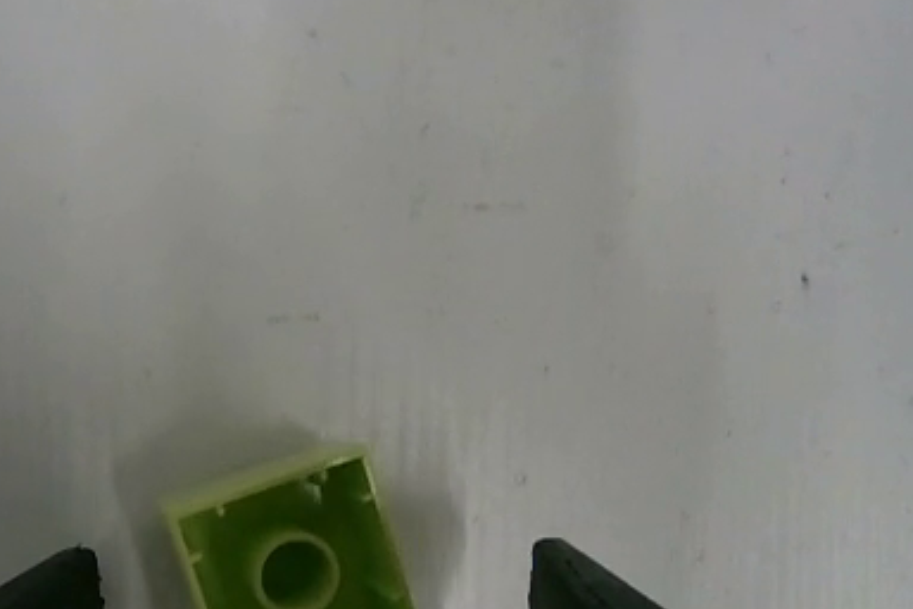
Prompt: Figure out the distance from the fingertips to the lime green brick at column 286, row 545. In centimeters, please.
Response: 0.6 centimeters in a straight line.

